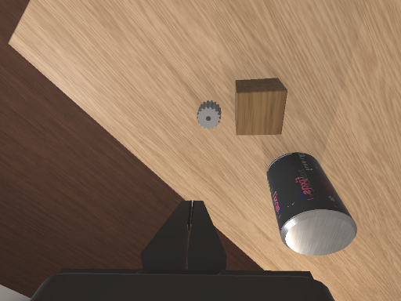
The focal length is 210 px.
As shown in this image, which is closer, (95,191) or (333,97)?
(333,97)

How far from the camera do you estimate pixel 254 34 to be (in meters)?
0.219

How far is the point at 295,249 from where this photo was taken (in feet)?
0.762

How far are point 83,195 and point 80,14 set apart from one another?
5.684 ft

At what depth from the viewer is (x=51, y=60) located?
0.258 m

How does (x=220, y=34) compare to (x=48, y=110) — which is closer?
(x=220, y=34)

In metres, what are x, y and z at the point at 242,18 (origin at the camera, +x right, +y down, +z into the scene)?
(0.043, -0.135, 0.212)

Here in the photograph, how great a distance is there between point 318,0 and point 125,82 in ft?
0.735

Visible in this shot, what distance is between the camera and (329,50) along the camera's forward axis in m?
0.219

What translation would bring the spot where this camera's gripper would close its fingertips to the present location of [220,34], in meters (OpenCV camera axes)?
(0.027, -0.161, 0.073)

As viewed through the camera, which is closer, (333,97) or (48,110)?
(333,97)

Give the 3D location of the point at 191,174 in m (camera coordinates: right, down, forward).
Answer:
(-0.014, 0.038, 0.333)

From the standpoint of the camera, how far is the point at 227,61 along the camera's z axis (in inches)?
9.29

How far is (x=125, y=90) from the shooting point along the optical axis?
268 millimetres

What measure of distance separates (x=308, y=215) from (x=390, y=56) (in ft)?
0.610

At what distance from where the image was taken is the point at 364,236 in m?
0.367

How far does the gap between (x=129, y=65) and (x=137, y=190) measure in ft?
4.714

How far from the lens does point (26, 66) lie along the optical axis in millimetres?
1139

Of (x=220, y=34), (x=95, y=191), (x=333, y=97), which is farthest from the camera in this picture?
(x=95, y=191)

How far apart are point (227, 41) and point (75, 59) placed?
0.604 feet

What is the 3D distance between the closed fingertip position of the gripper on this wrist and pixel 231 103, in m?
0.155

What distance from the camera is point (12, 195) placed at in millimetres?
1780

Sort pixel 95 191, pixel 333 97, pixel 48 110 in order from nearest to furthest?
pixel 333 97 < pixel 48 110 < pixel 95 191

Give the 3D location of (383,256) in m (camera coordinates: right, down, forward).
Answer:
(0.344, 0.200, 0.391)

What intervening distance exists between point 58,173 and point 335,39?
183.7 cm

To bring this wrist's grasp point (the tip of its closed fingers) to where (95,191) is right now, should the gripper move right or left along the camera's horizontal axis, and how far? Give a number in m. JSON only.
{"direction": "left", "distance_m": 0.817}
